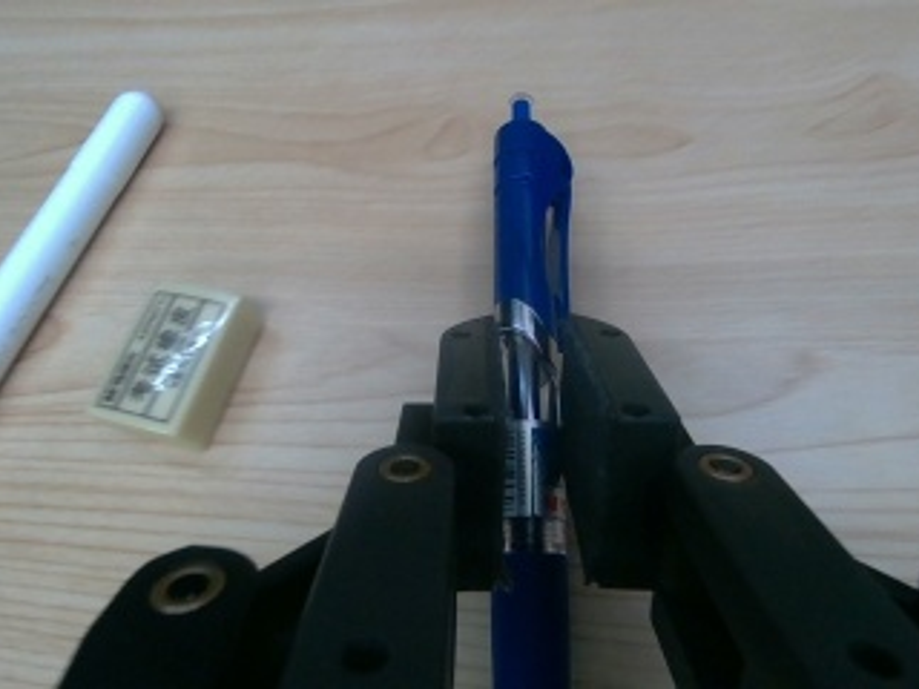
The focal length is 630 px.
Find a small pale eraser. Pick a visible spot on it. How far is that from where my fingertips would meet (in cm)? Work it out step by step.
Where the fingertips would meet: pixel (516, 380), depth ~ 11.2 cm
Small pale eraser: pixel (173, 360), depth ~ 12.6 cm
Forward = object depth - fingertip depth = 12.6 - 11.2 = 1.4 cm
Right of the fingertips ~ -6.8 cm
Down from the fingertips ~ -0.3 cm
Total distance = sqrt(forward**2 + right**2 + down**2) = sqrt(1.4**2 + (-6.8)**2 + (-0.3)**2) = 6.9 cm
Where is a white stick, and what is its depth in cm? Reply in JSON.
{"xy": [1, 308], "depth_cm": 14.2}
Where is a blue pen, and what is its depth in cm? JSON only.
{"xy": [529, 185], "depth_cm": 10.8}
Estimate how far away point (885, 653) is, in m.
0.047
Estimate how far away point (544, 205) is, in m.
0.108
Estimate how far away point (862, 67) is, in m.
0.153
